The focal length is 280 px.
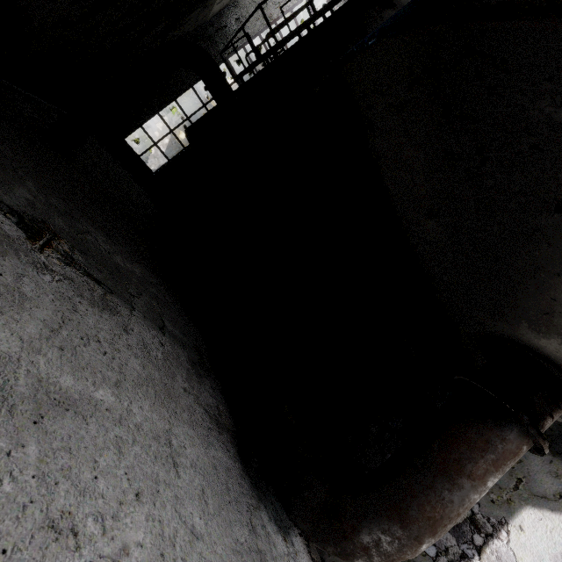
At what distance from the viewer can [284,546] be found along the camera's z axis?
2701 mm

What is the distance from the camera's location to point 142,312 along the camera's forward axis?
3.90 metres

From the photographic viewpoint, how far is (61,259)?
3107mm

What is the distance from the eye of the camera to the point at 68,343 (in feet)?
7.36

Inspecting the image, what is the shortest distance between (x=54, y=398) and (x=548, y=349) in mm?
3399

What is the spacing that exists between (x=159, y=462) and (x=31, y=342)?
4.14 feet

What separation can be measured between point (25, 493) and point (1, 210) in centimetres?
278

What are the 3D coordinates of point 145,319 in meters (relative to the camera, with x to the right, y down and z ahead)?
(-1.84, 0.52, 3.81)

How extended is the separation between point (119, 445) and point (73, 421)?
362 millimetres

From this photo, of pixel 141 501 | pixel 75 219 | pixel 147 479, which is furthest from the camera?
pixel 75 219

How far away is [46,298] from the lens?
2430 mm

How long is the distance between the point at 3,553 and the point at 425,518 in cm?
243

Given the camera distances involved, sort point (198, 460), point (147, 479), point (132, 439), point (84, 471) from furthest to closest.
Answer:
1. point (198, 460)
2. point (132, 439)
3. point (147, 479)
4. point (84, 471)

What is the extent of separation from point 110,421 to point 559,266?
2.98 meters

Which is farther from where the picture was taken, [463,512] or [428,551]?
[428,551]

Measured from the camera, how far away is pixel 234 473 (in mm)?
2902

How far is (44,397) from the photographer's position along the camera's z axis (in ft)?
5.70

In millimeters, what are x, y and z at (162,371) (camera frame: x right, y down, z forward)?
(-1336, 1028, 3178)

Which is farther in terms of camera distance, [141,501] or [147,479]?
[147,479]

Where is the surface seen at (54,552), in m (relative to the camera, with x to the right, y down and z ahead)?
(-1.00, 1.20, 1.24)

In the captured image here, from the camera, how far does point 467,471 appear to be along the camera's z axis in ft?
6.84

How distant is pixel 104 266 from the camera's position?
3.95 m
